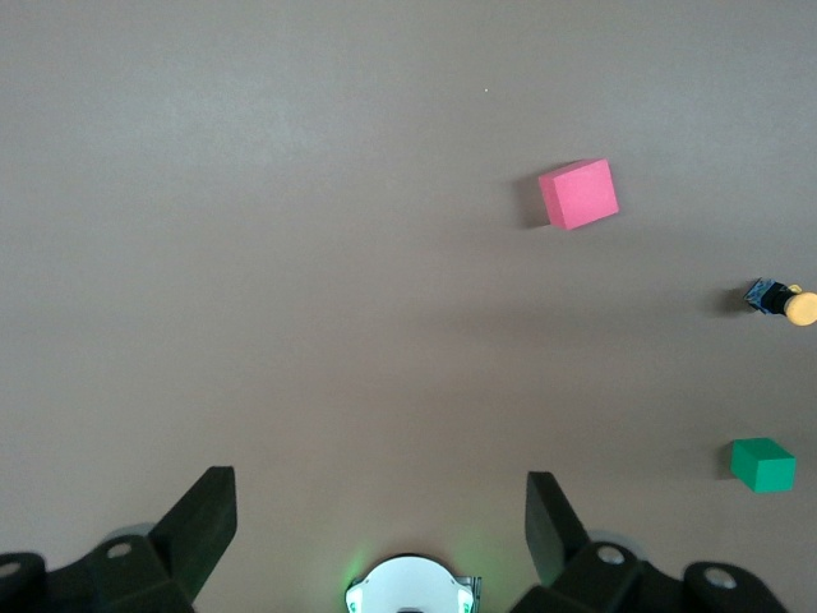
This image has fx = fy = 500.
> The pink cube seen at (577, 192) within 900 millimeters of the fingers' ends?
Yes.
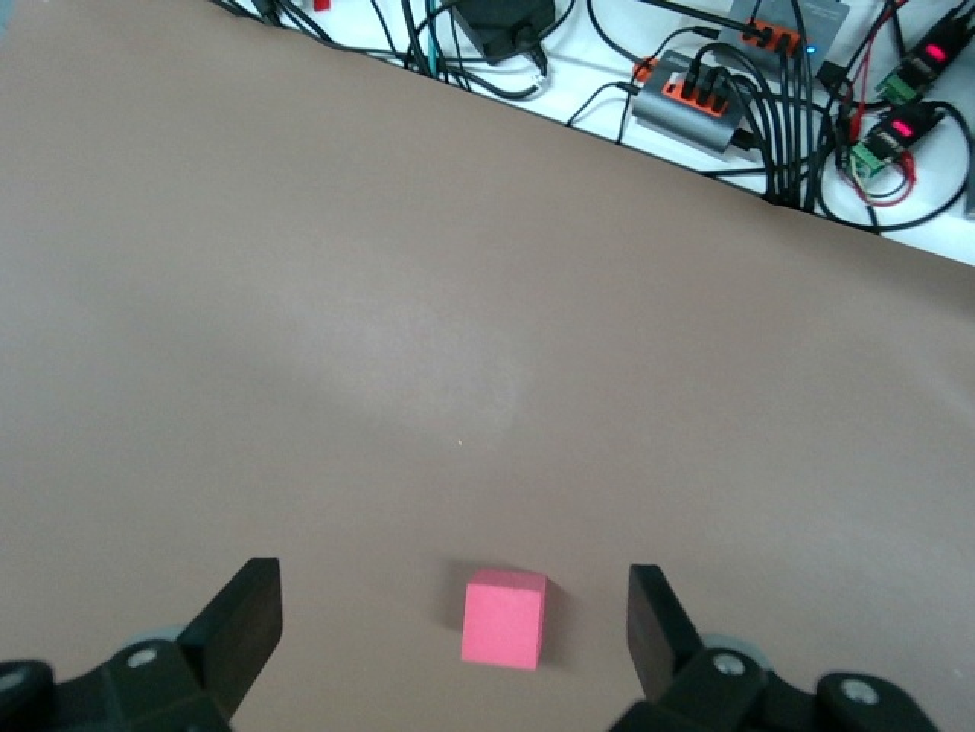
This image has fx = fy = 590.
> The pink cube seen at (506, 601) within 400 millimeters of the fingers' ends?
Yes.
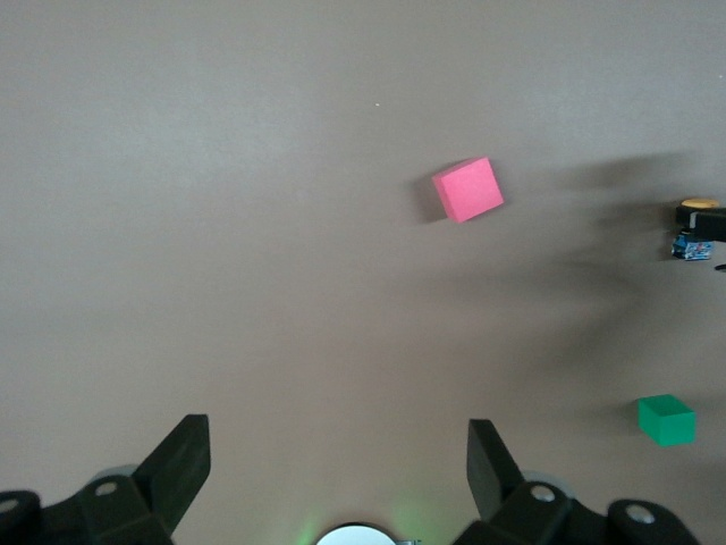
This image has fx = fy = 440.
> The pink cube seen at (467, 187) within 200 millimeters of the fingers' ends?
No.
